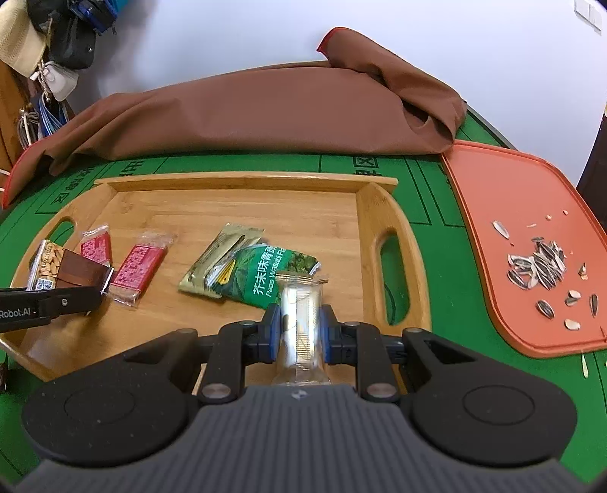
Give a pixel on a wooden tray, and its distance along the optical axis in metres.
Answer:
(379, 205), 0.242 metres

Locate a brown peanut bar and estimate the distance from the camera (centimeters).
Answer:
[68,269], 17.3 centimeters

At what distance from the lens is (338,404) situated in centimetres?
5.3

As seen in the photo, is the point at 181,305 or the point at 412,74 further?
the point at 412,74

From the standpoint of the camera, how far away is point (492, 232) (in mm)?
252

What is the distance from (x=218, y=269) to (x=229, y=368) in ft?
0.460

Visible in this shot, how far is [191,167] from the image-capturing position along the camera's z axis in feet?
1.198

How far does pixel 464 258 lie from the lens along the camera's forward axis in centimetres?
23.4

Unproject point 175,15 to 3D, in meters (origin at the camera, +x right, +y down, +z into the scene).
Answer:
(-0.402, -0.734, 0.629)

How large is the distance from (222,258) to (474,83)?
3.109 ft

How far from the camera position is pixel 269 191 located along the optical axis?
293 mm

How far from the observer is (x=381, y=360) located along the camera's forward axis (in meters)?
0.071

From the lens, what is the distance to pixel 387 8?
58.2 cm

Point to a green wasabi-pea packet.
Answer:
[269, 273]

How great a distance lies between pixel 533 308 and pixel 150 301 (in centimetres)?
32.4

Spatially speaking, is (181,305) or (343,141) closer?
(181,305)

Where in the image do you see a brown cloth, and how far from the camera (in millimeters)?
[266,110], 379 millimeters

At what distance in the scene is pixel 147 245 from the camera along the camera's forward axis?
0.231 metres

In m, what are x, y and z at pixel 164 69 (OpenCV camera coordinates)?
(-0.473, -0.600, 0.773)

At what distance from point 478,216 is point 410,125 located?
17.7cm

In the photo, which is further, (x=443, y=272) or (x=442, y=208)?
(x=442, y=208)

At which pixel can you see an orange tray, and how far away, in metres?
(493,190), 0.305 metres

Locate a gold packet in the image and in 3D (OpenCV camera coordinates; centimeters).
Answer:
[220, 258], at (-6.0, 1.3, 20.8)
